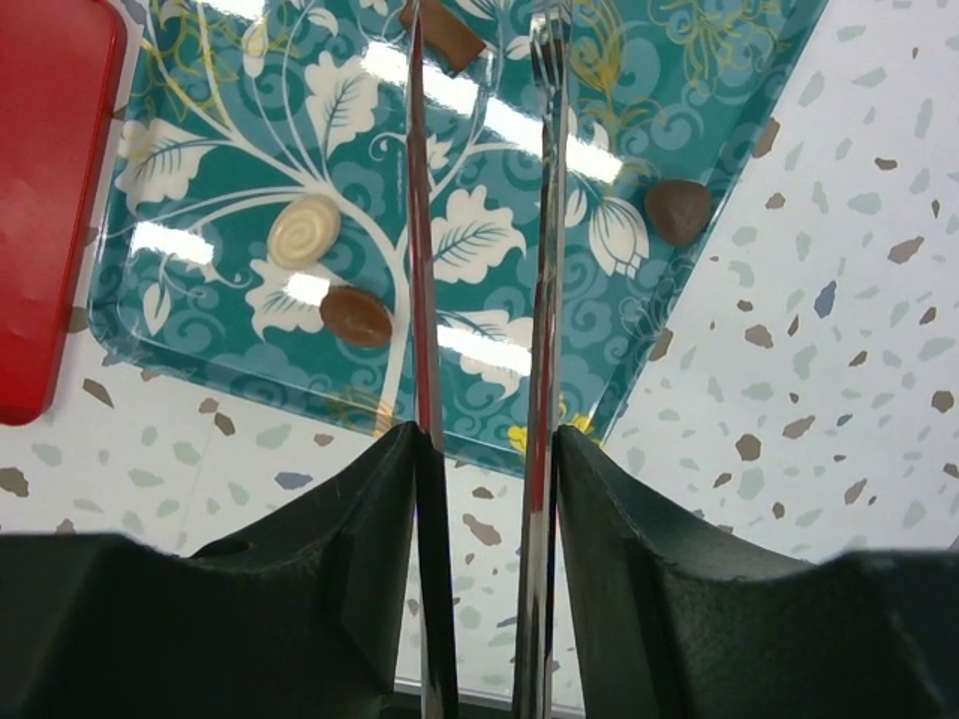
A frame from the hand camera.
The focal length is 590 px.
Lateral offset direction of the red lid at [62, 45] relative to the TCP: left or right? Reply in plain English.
To grasp the red lid at [62, 45], the jaws have to slide left.
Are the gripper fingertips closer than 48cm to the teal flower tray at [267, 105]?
Yes.
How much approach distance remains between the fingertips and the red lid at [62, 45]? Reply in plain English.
The approach-axis offset between the TCP and the red lid at [62, 45] is 0.174m.
